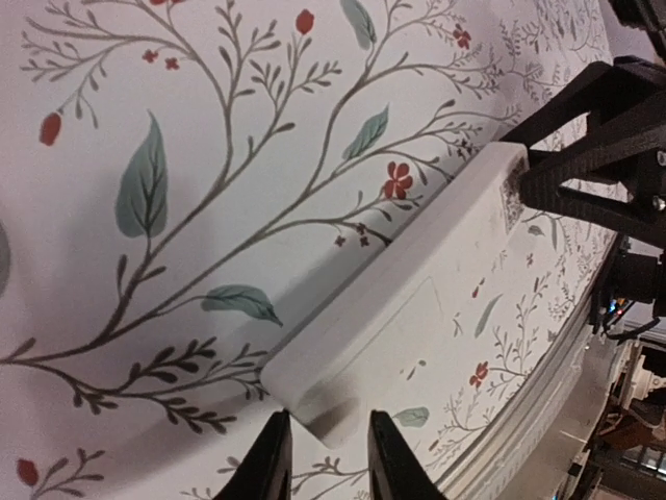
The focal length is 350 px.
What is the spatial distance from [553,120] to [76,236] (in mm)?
194

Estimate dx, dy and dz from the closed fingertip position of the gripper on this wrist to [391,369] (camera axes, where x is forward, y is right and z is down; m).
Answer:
(0.020, 0.020, -0.011)

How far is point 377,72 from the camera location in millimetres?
120

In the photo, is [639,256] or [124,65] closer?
[124,65]

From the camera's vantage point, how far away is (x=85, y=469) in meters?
0.076

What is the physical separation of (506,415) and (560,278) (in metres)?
0.118

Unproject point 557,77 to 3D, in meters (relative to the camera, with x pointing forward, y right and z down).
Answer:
(0.218, 0.178, -0.131)

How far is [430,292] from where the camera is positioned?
0.115 metres

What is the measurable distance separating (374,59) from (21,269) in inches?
5.13

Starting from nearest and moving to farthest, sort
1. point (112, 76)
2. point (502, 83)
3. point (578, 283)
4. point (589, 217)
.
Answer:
point (112, 76)
point (589, 217)
point (502, 83)
point (578, 283)

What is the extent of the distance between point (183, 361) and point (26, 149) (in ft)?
0.237

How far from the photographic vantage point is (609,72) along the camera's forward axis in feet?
0.400

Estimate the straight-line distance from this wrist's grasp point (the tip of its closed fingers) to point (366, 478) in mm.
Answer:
82

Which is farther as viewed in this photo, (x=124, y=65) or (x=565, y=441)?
(x=565, y=441)

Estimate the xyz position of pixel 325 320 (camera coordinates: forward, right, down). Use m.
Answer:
(0.107, -0.001, 0.023)

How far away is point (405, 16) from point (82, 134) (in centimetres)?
12.6

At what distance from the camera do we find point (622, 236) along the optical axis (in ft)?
1.268

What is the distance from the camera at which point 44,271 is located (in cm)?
6.9

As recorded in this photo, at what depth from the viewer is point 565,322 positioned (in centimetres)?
28.0

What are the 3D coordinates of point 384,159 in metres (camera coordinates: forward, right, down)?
(0.126, 0.020, -0.031)

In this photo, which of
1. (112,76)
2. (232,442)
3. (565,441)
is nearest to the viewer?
(112,76)

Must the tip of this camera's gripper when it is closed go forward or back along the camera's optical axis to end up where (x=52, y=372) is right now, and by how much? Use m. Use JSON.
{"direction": "back", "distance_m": 0.021}

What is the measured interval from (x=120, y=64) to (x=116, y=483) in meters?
0.125

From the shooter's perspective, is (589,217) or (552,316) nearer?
(589,217)

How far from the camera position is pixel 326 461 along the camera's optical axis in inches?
5.09

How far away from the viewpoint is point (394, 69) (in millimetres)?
124

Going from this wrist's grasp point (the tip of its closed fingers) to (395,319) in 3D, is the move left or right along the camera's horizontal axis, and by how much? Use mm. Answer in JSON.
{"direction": "right", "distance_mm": 20}
